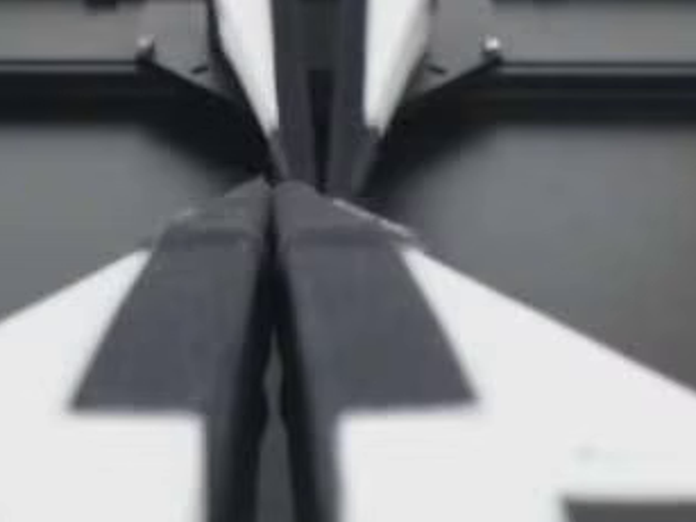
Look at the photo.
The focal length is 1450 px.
I'd like the distance from the camera to the surface at 574,19. Answer: Estimated at 85 centimeters.
If I'm looking through this camera, how far away is the surface at 155,66? Answer: Roughly 76 centimeters.
Does the gap between the lens and the surface at 411,205 exceed 44 centimeters? Answer: Yes
Could you estimate how far the surface at 60,91 is from the camera? Answer: It's about 77 centimeters away.
Tell me how far into the scene the surface at 583,146 sits, measured from the camera. Answer: The camera is 73 centimeters from the surface at 583,146.
The surface at 678,198: more than 140 centimeters from the lens or not? Answer: No
Could you estimate how far the surface at 132,144 is from the camera? Answer: It's roughly 73 centimeters from the lens.
